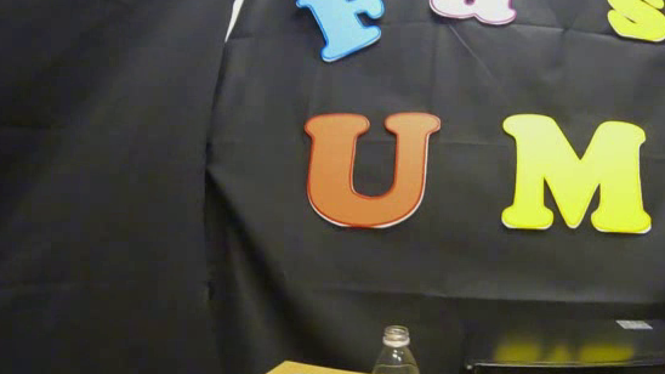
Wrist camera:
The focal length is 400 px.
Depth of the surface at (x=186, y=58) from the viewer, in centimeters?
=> approx. 91.1 cm
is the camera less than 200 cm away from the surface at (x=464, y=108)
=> yes
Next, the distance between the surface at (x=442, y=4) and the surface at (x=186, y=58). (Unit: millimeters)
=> approx. 665 mm
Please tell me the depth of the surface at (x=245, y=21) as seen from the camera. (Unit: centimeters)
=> approx. 107.3 cm
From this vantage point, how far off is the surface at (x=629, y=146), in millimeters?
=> approx. 686 mm
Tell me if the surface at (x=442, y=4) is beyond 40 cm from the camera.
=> yes
